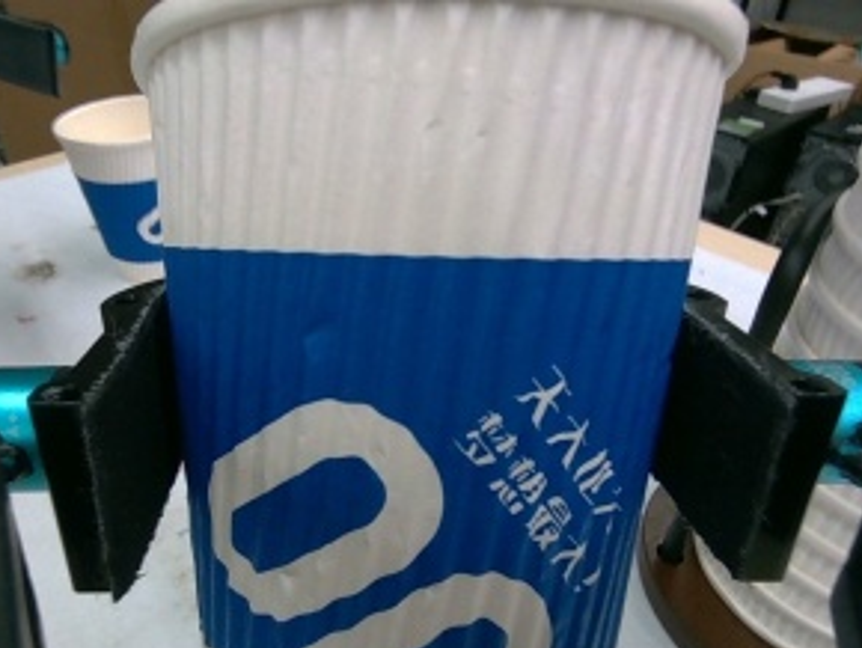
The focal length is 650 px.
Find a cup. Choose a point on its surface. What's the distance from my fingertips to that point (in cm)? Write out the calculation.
Where the fingertips would meet: pixel (404, 393), depth ≈ 11.2 cm
Cup: pixel (105, 170), depth ≈ 33.6 cm
Ahead = object depth - fingertip depth = 33.6 - 11.2 = 22.4 cm
Right of the fingertips ≈ -13.8 cm
Down from the fingertips ≈ -10.3 cm
Total distance = sqrt(ahead^2 + right^2 + down^2) = sqrt(22.4^2 + (-13.8)^2 + (-10.3)^2) = 28.3 cm
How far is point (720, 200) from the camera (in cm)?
141.1
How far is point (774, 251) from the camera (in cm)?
40.2
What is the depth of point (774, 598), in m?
0.185
